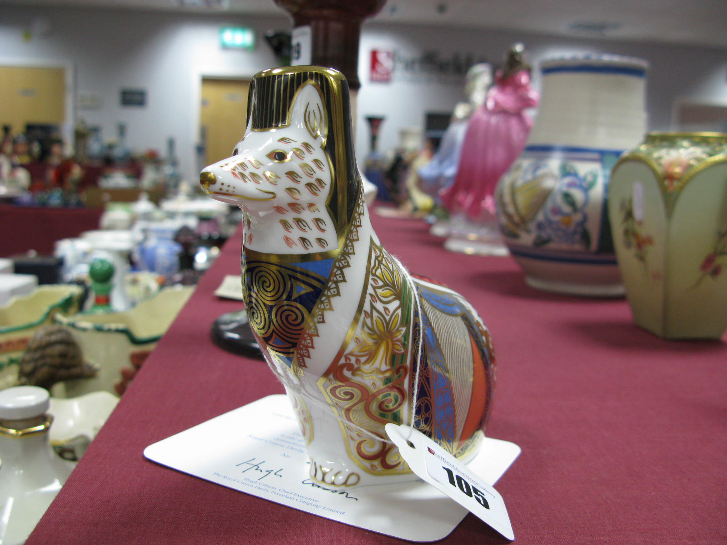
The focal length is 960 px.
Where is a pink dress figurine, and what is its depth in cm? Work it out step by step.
Pixel: (492, 142)
Endpoints: (453, 249), (523, 48)
Span in pixels = √((523 − 453)² + (249 − 48)²) = 213 px
Physical span ≈ 19.6 cm
Depth = focal length × physical span ÷ span in pixels = 960 × 19.6 ÷ 213 = 88.3 cm
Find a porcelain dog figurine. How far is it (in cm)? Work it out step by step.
Pixel: (342, 290)
Endpoints: (255, 76), (415, 477)
Span in pixels = √((415 − 255)² + (477 − 76)²) = 432 px
Physical span ≈ 17.1 cm
Depth = focal length × physical span ÷ span in pixels = 960 × 17.1 ÷ 432 = 38.0 cm
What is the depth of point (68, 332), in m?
0.576
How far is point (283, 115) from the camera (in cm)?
37.4
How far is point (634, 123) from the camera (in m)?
0.704
